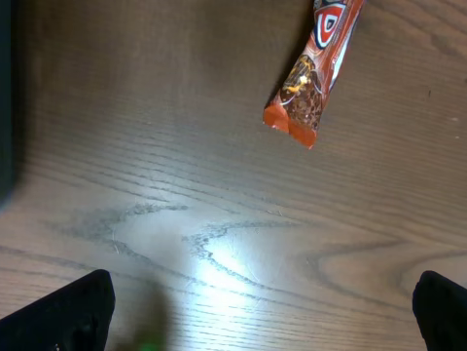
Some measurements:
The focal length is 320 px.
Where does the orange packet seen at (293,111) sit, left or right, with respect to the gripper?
right
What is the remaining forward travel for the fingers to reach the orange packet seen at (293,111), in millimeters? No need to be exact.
178 millimetres
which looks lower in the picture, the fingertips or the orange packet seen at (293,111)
the fingertips
